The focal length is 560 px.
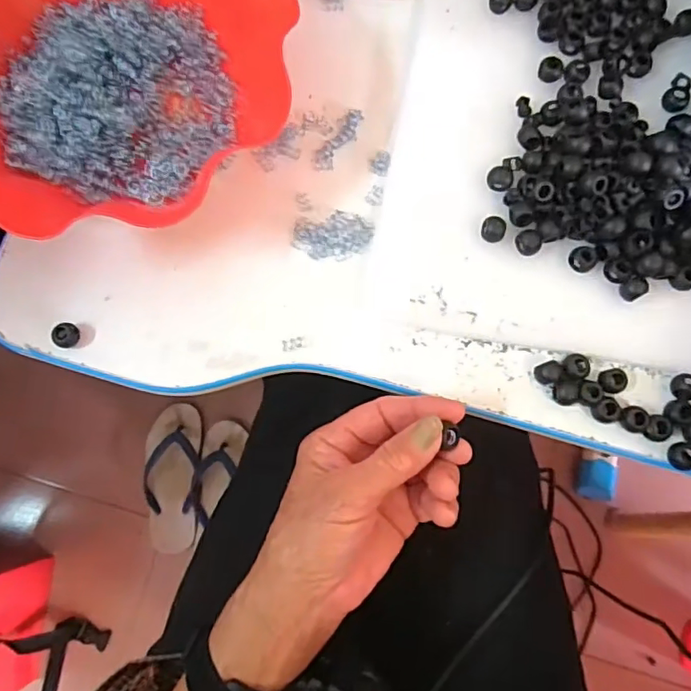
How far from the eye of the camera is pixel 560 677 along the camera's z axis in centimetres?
38.8

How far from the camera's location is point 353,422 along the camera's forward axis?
312 millimetres

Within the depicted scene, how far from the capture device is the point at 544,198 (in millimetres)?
328

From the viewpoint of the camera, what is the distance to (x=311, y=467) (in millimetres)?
300

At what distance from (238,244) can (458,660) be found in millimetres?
306

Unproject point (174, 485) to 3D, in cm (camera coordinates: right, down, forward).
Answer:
(-28.8, 23.4, 94.0)

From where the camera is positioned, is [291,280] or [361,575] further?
[291,280]

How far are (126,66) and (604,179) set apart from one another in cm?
31.3

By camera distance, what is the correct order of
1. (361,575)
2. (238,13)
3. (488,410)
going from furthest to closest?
(238,13), (488,410), (361,575)

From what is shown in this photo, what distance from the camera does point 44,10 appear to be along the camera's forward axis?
0.36 metres

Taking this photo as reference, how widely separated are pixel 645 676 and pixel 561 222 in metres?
0.84

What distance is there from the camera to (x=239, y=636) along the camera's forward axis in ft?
0.96

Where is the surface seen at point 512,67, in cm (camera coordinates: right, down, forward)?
(11.0, -18.4, 36.3)

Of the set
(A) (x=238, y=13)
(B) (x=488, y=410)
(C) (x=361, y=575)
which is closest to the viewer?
(C) (x=361, y=575)

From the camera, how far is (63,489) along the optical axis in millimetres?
984

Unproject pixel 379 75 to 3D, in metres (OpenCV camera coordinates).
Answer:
(0.024, -0.187, 0.377)

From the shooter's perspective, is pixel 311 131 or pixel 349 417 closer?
pixel 349 417

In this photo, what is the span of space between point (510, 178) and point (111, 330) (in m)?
0.27

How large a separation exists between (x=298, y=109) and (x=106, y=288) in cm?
17.5

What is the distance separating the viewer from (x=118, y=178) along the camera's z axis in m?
0.36

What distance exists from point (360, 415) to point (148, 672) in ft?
0.71

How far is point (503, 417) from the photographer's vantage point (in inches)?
13.15
